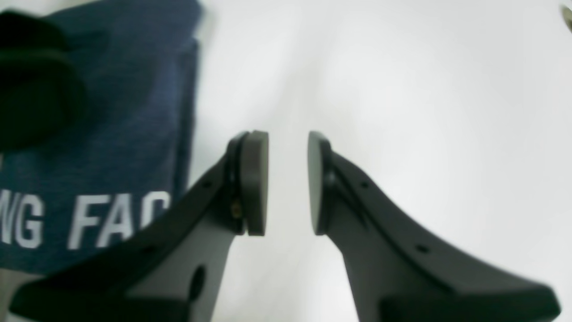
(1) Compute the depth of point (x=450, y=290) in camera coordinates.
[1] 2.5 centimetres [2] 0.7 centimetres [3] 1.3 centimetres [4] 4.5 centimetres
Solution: 4
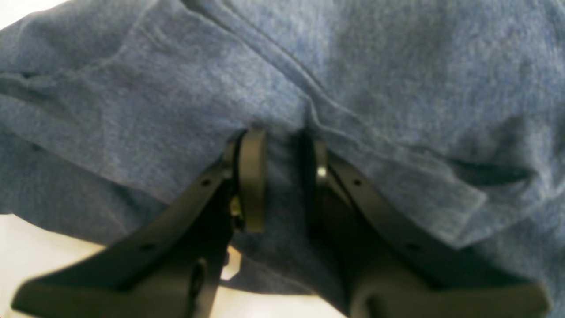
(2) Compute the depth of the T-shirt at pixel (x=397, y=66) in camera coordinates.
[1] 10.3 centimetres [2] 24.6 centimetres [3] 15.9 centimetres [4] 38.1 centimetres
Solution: 1
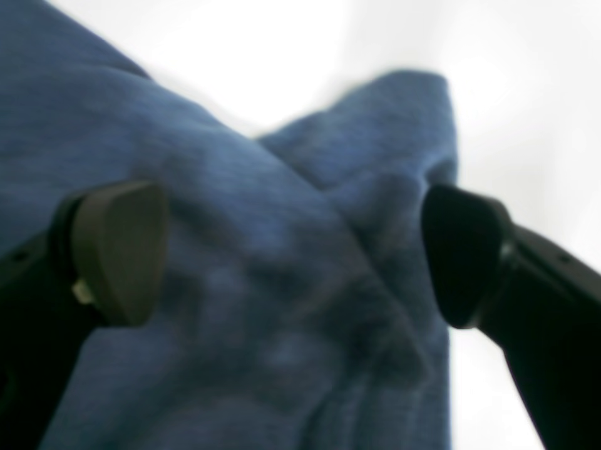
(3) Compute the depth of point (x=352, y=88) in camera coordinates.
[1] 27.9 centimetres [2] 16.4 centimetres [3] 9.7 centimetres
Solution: 2
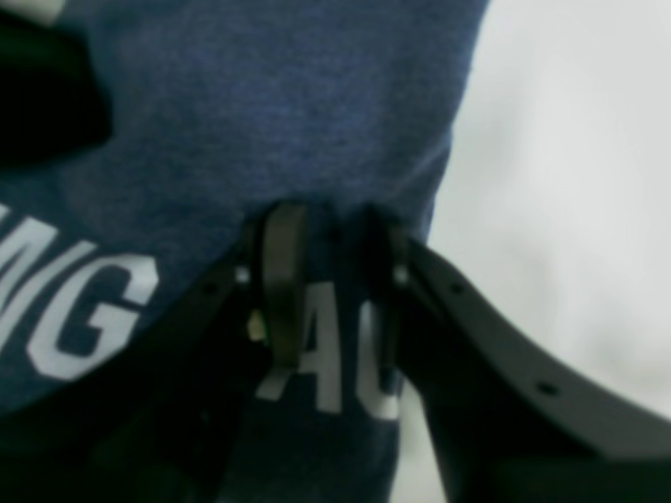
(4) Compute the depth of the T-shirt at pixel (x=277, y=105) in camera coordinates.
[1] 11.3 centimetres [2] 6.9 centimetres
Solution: 1
